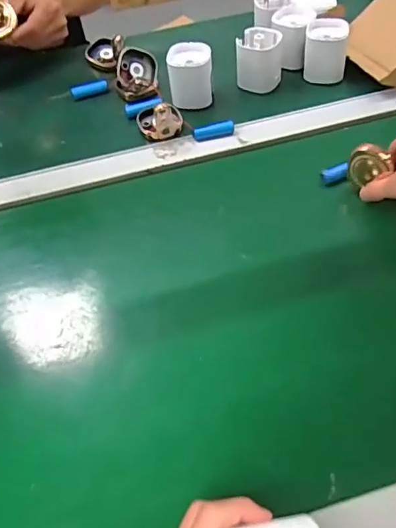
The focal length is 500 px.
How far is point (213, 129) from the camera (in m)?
0.616
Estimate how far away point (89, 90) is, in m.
0.691
